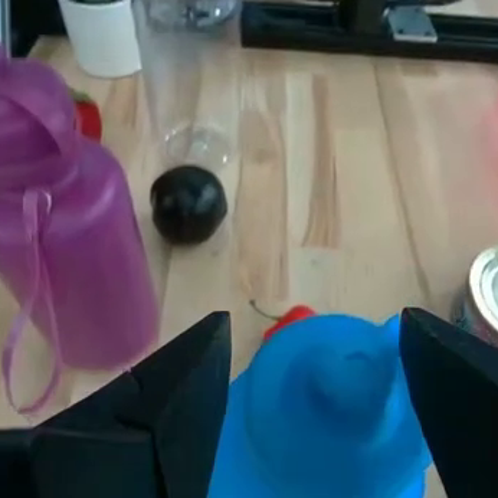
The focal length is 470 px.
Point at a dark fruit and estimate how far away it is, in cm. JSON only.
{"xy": [186, 195], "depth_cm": 32.8}
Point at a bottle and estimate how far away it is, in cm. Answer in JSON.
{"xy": [45, 203], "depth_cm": 18.6}
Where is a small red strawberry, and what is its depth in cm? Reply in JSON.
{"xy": [89, 107], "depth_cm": 37.4}
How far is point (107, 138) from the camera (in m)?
0.422
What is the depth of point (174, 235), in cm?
33.8
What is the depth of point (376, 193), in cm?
40.4
